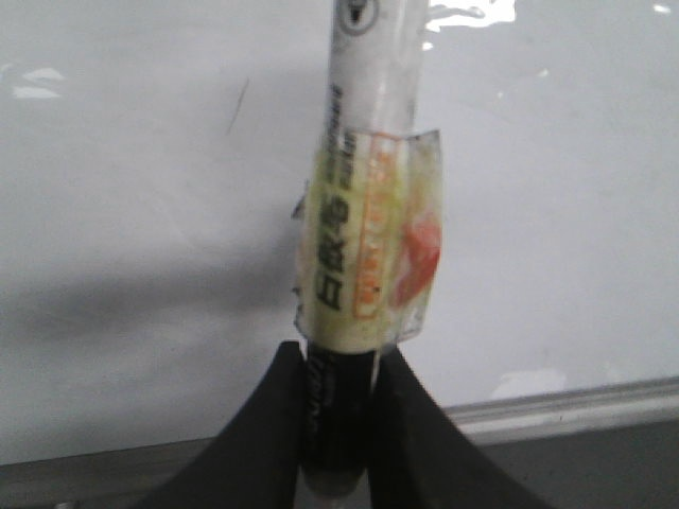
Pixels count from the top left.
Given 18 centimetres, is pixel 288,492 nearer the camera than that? yes
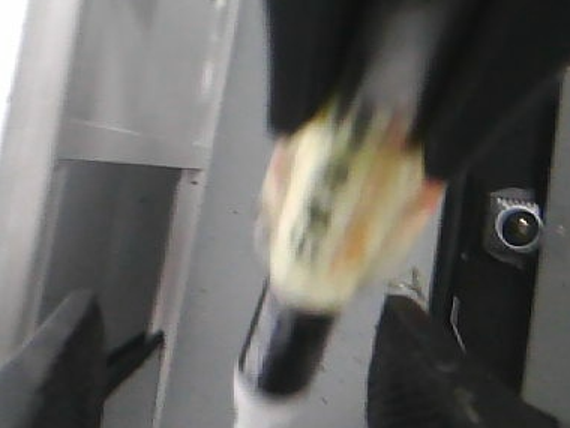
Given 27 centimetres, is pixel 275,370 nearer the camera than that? yes
